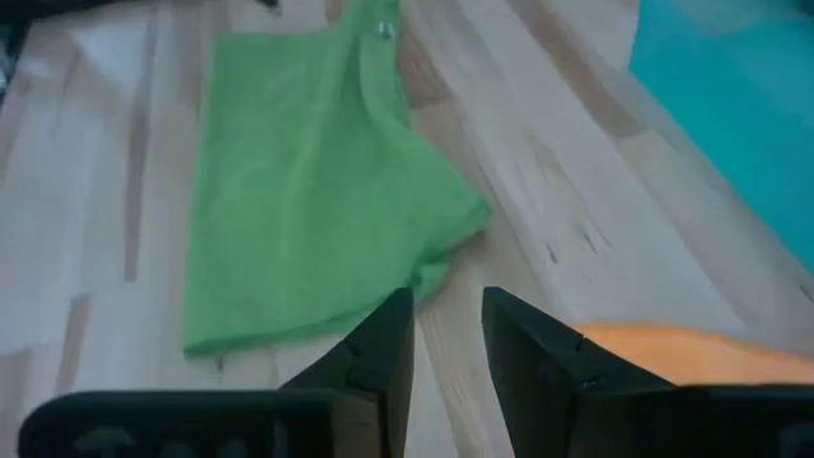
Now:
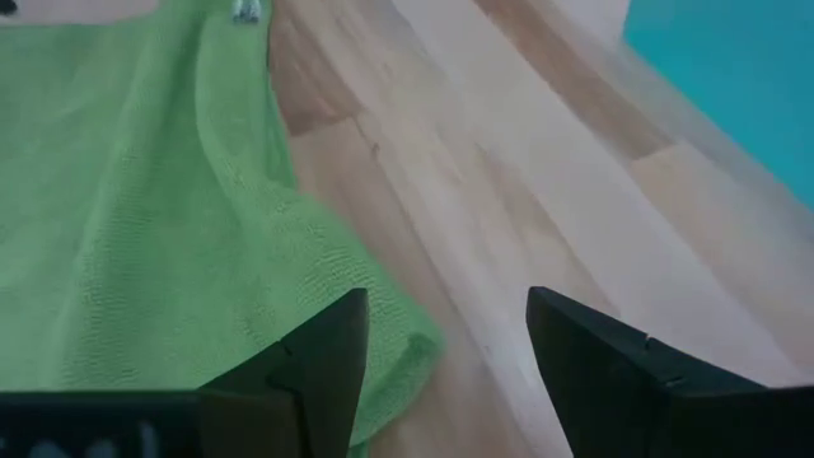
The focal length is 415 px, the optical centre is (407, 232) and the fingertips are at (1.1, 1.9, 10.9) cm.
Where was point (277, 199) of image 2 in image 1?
[409, 136]
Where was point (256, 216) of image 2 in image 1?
[400, 146]
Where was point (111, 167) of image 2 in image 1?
[315, 118]
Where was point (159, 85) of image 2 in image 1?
[338, 74]
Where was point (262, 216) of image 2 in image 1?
[403, 145]
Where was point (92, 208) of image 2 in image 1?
[300, 140]
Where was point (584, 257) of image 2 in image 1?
[581, 191]
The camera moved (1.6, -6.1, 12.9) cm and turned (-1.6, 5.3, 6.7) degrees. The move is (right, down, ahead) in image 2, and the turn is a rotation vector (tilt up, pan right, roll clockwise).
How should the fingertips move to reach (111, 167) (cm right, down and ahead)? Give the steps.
Match in image 1: (315, 118)
Lens distortion: small
Without the rotation = (315, 118) rotated by (1.6, -5.3, -6.7) degrees = (259, 116)
Parallax in x = 259 − 111 = 148 px
Pixels from centre = 259 − 407 = -148 px
Depth = (focal length × move right − pixels from centre × move ahead) ÷ parallax = (415 × 1.6 − (-148) × 12.9) ÷ 148 = (664 − (-1909.2)) ÷ 148 = 2573.2 ÷ 148 = 17.4 cm
Right of the camera ≈ -12.6 cm
Down from the camera ≈ -2.8 cm
Offset = (right, down, depth) − fingertips = (-12.6, -2.8, 17.4) − (1.1, 1.9, 10.9) = (-13.7, -4.7, 6.5) cm
Between the fingers? no
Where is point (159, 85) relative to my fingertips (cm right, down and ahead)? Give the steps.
Match in image 1: (338, 74)
Lens distortion: small
Without the rotation = (338, 74) rotated by (1.6, -5.3, -6.7) degrees = (277, 69)
Parallax in x = 277 − 159 = 118 px
Pixels from centre = 277 − 407 = -130 px
Depth = (focal length × move right − pixels from centre × move ahead) ÷ parallax = (415 × 1.6 − (-130) × 12.9) ÷ 118 = (664 − (-1677)) ÷ 118 = 2341 ÷ 118 = 19.8 cm
Right of the camera ≈ -12.0 cm
Down from the camera ≈ -7.1 cm
Offset = (right, down, depth) − fingertips = (-12.0, -7.1, 19.8) − (1.1, 1.9, 10.9) = (-13.1, -9.0, 8.9) cm
Between the fingers? no
